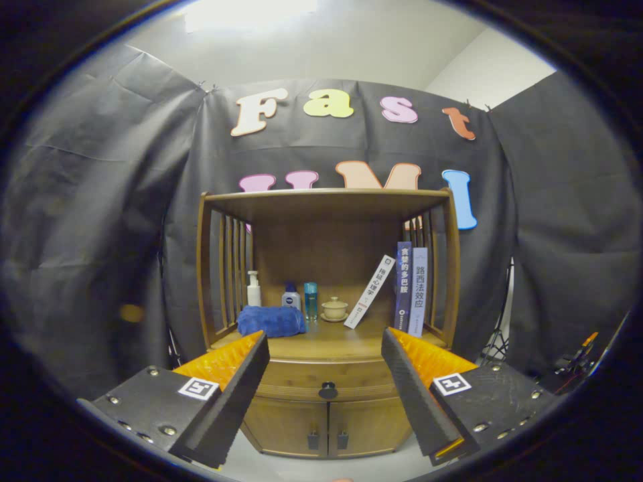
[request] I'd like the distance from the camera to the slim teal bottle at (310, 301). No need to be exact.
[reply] 26in
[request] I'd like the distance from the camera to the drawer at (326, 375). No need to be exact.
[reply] 14in
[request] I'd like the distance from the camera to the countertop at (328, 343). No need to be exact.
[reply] 18in
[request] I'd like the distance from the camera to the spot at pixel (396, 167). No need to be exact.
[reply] 32in
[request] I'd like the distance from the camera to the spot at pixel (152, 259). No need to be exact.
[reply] 25in
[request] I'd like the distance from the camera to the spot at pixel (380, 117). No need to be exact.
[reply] 34in
